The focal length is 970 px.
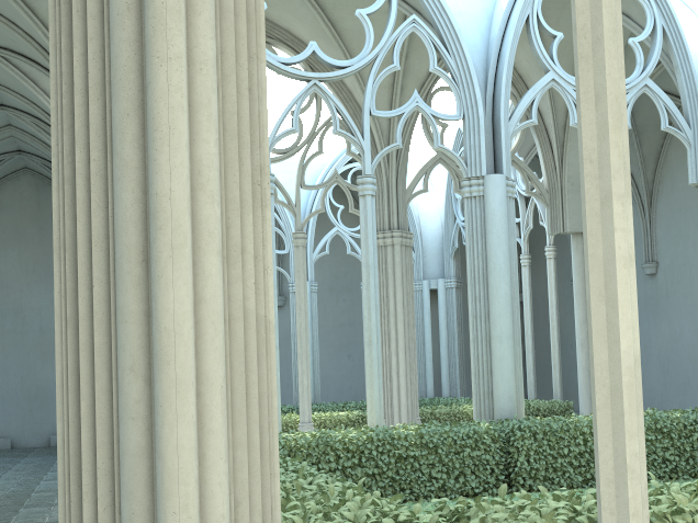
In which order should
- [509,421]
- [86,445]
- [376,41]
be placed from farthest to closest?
[376,41] > [509,421] > [86,445]

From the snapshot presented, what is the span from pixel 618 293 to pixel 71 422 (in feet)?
6.51

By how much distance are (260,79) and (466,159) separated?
31.0 feet

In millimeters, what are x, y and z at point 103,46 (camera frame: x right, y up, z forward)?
(-781, 685, 3237)

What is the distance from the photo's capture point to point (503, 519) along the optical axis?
12.7 ft

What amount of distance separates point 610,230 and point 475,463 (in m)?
7.95

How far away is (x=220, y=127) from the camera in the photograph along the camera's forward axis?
3.26m

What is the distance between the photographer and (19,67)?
1894 cm

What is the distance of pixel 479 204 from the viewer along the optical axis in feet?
41.4

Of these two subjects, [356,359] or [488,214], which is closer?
[488,214]

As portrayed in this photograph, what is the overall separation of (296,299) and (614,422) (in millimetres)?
13261

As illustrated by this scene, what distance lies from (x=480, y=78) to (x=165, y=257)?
34.9 feet

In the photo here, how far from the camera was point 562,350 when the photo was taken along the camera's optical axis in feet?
93.2

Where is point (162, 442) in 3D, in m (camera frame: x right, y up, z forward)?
(-0.56, -0.54, 2.95)

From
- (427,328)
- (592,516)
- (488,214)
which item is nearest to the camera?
(592,516)

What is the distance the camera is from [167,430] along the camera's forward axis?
295 centimetres

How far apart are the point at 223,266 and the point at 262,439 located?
59 centimetres

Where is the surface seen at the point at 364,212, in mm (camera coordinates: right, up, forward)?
(206, 617, 12319)

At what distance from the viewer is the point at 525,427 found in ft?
37.2

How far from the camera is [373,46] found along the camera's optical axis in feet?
54.0

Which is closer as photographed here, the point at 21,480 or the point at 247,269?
the point at 247,269

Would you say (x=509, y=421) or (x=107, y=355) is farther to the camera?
(x=509, y=421)

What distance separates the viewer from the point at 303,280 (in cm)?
1670
